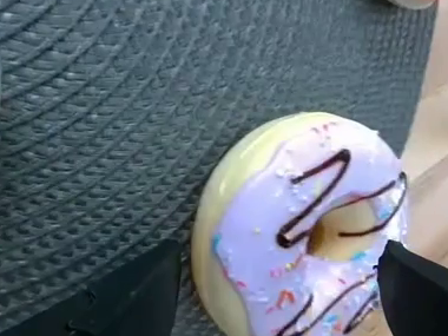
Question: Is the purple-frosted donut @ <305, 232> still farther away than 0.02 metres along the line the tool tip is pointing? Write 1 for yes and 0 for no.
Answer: 0

